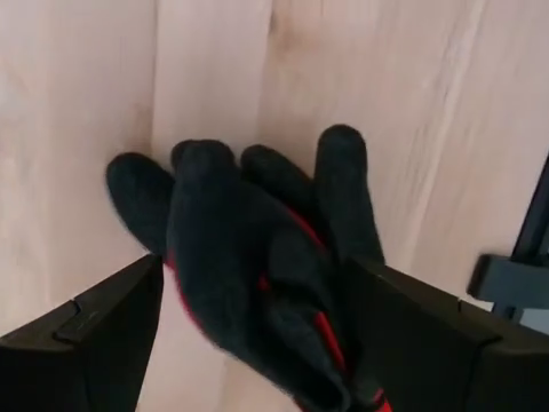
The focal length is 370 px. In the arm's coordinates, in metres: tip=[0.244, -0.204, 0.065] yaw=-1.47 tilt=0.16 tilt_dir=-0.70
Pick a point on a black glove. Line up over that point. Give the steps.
Black glove: pixel (248, 245)
Spot straight below the gripper: (243, 247)
Error right in the image ≈ 0.003 m
Error up in the image ≈ 0.000 m
Image right, in the arm's axes = (cos(yaw), sin(yaw)) = (cos(-1.47), sin(-1.47)) = (0.101, -0.995)
Image up, in the arm's axes = (-sin(yaw), cos(yaw)) = (0.995, 0.101)
Move = error right · image right + error up · image up = 0.003 · (0.101, -0.995) + 0.000 · (0.995, 0.101) = (0.000, -0.003) m
Target = tip + move = (0.244, -0.204) + (0.000, -0.003) = (0.244, -0.207) m
Distance to move = √(0.000² + (-0.003)²) = 0.003 m
Lined up already (within 0.02 m)? 0.003 < 0.02, so yes
